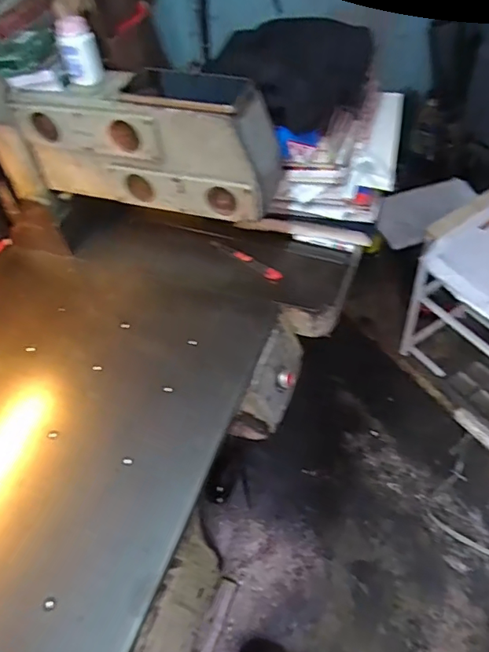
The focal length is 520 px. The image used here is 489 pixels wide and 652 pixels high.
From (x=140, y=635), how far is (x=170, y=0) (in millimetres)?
1672

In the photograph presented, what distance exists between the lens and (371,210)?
2.876 feet

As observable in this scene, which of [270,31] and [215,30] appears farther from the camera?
[215,30]

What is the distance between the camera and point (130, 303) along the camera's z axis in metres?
0.938

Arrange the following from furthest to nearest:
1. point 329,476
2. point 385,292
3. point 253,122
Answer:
point 385,292
point 329,476
point 253,122

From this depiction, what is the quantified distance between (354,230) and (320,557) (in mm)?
973

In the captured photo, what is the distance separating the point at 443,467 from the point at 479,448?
12.4 centimetres

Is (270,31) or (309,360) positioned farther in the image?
(309,360)

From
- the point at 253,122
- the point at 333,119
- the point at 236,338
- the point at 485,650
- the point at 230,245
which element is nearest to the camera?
the point at 253,122

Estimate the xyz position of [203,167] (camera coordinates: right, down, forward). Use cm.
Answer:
(-5.8, -22.1, 72.5)

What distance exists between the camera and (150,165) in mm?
775

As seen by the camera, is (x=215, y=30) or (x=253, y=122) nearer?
(x=253, y=122)

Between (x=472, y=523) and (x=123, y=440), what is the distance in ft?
3.706

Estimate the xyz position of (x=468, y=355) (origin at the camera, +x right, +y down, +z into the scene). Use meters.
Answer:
(0.765, 0.101, 1.776)

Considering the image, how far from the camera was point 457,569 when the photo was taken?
4.493ft

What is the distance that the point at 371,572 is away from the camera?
4.532ft

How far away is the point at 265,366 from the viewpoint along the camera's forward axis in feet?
2.496

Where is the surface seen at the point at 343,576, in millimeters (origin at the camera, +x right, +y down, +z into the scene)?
(264, 672, 1389)

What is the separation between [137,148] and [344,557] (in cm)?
118.5

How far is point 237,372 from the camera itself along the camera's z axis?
29.40 inches

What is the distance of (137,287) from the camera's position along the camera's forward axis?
94.4 cm

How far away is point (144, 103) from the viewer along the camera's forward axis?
2.261ft

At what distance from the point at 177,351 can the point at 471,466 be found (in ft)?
3.814
